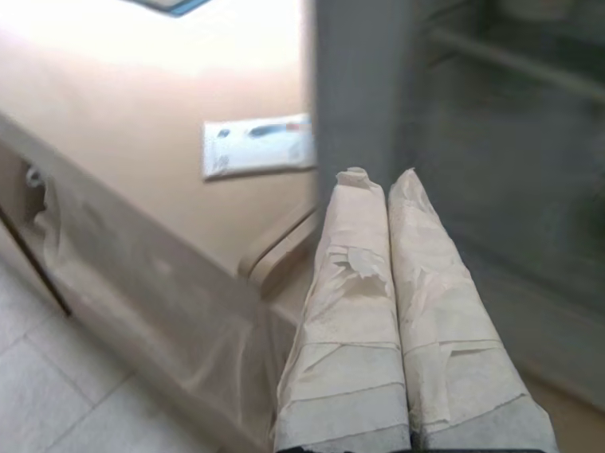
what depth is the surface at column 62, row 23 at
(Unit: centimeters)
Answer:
87.1 cm
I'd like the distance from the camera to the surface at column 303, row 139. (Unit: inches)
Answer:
24.4 in
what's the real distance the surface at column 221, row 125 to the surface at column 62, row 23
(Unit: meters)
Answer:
0.417 m
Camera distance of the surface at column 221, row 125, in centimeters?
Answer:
65.1 cm
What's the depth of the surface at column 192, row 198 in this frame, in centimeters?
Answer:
56.2 cm
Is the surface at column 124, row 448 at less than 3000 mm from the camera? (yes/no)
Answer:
yes
